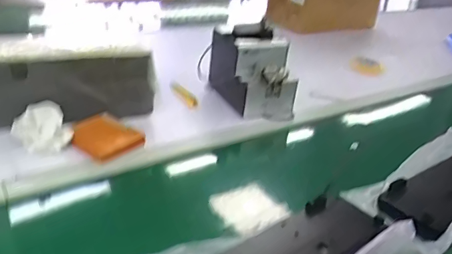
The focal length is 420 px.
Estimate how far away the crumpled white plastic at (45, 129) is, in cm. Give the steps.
Opposite edges: (10, 131), (73, 131)
Actual size ~ 10.4 cm
Apparent size = 73 - 10 = 63 px
Depth = focal length * actual size / apparent size = 420 * 10.4 / 63 = 69.3 cm
